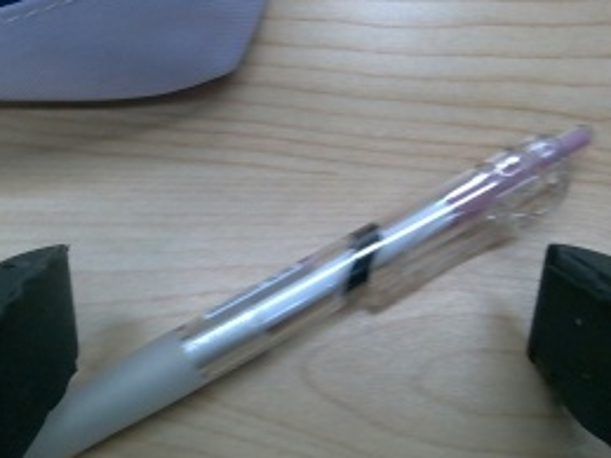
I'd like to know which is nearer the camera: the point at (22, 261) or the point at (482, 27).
point at (22, 261)
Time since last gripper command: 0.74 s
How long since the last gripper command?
The last gripper command was 0.74 s ago.
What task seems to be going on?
The gripper seems to be lining up to pick up the pen.
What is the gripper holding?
nothing
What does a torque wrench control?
how tightly a fastener is turned
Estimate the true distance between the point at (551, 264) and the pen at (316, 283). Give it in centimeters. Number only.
4
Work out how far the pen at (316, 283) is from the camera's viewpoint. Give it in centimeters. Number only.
10
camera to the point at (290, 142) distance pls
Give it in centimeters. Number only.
12
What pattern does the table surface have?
light wood grain
